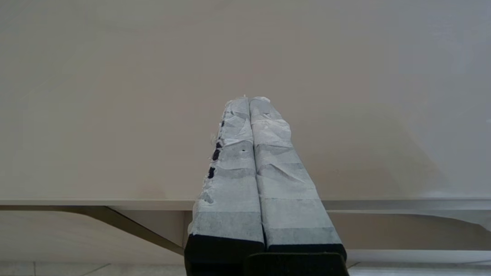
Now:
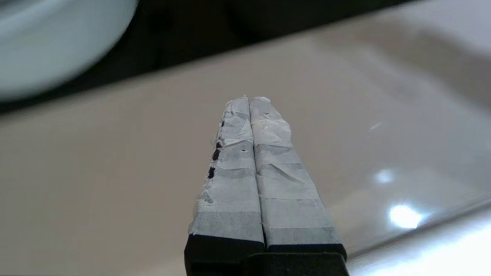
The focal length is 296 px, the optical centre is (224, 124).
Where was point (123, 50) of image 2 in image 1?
out of view
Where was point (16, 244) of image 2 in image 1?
[58, 80]
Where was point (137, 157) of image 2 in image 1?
[204, 32]
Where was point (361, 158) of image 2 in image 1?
out of view
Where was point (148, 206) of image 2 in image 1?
[203, 81]
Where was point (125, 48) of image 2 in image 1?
out of view
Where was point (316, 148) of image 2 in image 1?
[427, 73]
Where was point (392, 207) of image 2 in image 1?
out of view
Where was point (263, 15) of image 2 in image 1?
out of view
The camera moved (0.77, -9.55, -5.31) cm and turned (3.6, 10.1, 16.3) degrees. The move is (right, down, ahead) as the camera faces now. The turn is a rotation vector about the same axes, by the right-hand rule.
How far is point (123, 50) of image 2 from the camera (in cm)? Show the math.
Same point in image 1: out of view, so can't triangulate
Estimated depth ≈ 43.7 cm
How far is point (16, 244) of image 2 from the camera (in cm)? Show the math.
Same point in image 1: (58, 80)
Lens distortion: small
With the camera's turn undone = (58, 80) rotated by (-3.6, -10.1, -16.3) degrees = (-22, 157)
Shift in y = 157 − 244 = -87 px
Pixels from centre = 157 − 124 = 33 px
Depth = (focal length × move down − pixels from centre × move ahead) / shift = (296 × (-9.55) − 33 × (-5.31)) / (-87) = (-2826.8 − (-175.23)) / (-87) = -2651.57 / (-87) = 30.5 cm
